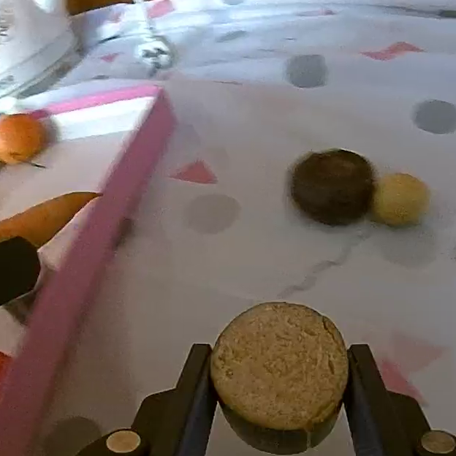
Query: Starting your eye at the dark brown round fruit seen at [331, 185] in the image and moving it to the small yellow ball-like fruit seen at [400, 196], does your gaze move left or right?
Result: Right
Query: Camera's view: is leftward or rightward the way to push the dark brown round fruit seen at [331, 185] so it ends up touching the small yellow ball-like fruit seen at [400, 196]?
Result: Rightward
